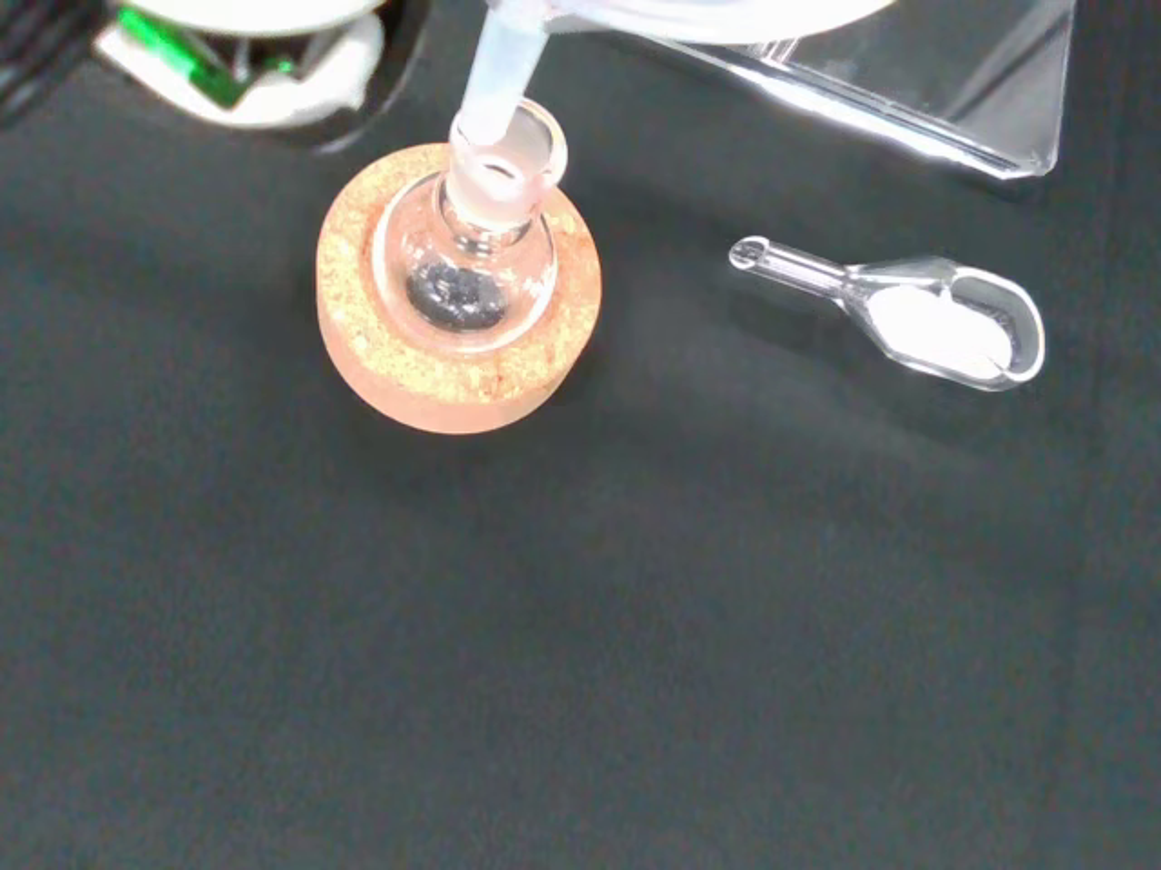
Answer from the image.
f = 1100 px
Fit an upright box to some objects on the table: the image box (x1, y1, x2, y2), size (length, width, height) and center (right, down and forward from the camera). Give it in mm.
1. glass weighing scoop: [729, 236, 1045, 392]; [105, 32, 21]; [99, -41, 357] mm

